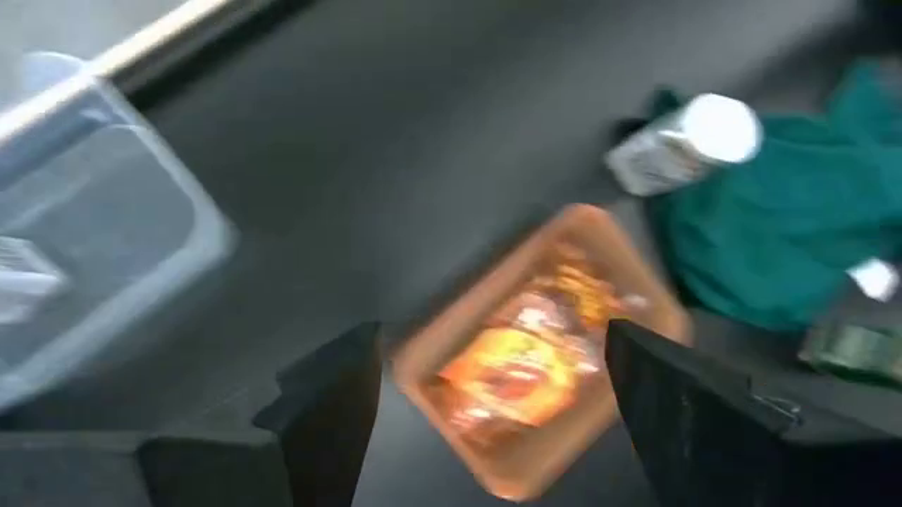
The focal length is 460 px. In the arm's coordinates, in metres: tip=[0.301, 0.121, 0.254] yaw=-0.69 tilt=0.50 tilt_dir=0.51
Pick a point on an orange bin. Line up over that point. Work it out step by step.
Orange bin: at (517, 469)
Going straight down, the gripper lands at: (405, 317)
Offset right in the picture ≈ 0.078 m
Offset up in the picture ≈ -0.108 m
Picture right, in the arm's axes = (cos(yaw), sin(yaw)) = (cos(-0.69), sin(-0.69)) = (0.771, -0.637)
Picture up, in the arm's axes = (-sin(yaw), cos(yaw)) = (0.637, 0.771)
Move = offset right × picture right + offset up × picture up = 0.078 × (0.771, -0.637) + (-0.108) × (0.637, 0.771) = (-0.009, -0.133) m
Goal = tip + move = (0.301, 0.121) + (-0.009, -0.133) = (0.292, -0.012) m
Distance to move = √((-0.009)² + (-0.133)²) = 0.133 m
Lined up to begin with (within 0.02 m)? 0.133 ≥ 0.02, so no
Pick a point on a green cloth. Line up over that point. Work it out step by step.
Green cloth: at (791, 216)
Going straight down, the gripper lands at: (405, 317)
Offset right in the picture ≈ 0.326 m
Offset up in the picture ≈ 0.085 m
Picture right, in the arm's axes = (cos(yaw), sin(yaw)) = (cos(-0.69), sin(-0.69)) = (0.771, -0.637)
Picture up, in the arm's axes = (-sin(yaw), cos(yaw)) = (0.637, 0.771)
Move = offset right × picture right + offset up × picture up = 0.326 × (0.771, -0.637) + 0.085 × (0.637, 0.771) = (0.305, -0.142) m
Goal = tip + move = (0.301, 0.121) + (0.305, -0.142) = (0.606, -0.021) m
Distance to move = √(0.305² + (-0.142)²) = 0.336 m
Lined up to begin with (within 0.02 m)? 0.336 ≥ 0.02, so no
